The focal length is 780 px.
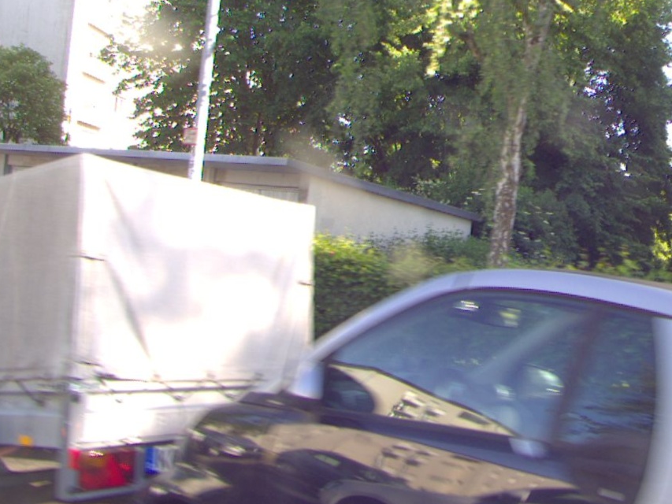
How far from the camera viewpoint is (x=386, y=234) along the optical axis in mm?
17565

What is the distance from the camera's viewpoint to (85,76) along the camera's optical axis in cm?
4775

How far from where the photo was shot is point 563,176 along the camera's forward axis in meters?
24.1

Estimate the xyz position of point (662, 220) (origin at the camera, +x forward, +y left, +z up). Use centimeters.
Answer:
(2968, -1310, 128)

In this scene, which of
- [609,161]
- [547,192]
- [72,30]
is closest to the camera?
[609,161]

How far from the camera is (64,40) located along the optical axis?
46.1 metres

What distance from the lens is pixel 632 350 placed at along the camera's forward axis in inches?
74.4

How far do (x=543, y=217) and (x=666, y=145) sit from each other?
12.0 meters

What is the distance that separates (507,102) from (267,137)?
25574mm

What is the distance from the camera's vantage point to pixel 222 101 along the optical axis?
109 feet

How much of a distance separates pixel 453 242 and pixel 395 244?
1.32m

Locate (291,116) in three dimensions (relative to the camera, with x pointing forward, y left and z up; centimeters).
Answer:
(3487, 179, 560)

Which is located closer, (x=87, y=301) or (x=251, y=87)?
(x=87, y=301)

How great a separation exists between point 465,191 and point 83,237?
61.0 feet

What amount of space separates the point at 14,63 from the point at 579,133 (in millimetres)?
25804

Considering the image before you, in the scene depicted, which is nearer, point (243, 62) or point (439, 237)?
point (439, 237)

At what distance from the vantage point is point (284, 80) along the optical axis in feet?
96.8

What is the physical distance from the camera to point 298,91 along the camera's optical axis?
2954 cm

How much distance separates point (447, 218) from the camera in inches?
759

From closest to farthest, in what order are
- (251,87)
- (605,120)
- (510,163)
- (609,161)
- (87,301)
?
(87,301) → (510,163) → (609,161) → (605,120) → (251,87)

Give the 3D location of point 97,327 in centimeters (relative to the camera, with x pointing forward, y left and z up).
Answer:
(329, 90, -29)

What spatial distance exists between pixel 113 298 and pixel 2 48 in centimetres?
4082

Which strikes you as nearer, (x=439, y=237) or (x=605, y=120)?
(x=439, y=237)
